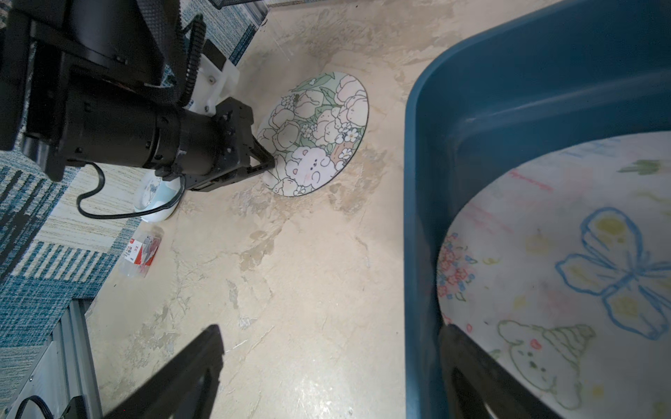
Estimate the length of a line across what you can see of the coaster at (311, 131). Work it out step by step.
Real size ~ 18.0 cm
Edge pixels: (267, 186), (357, 79)
Apparent size = sqrt((357 - 267)**2 + (186 - 79)**2) = 140 px
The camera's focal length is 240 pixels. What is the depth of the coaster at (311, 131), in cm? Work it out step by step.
Distance = focal length * real size / apparent size = 240 * 18.0 / 140 = 30.9 cm
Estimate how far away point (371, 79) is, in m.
0.303
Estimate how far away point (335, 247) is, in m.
0.250
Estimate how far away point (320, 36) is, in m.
0.390
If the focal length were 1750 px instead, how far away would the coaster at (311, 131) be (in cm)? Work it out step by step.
Distance = focal length * real size / apparent size = 1750 * 18.0 / 140 = 225.0 cm
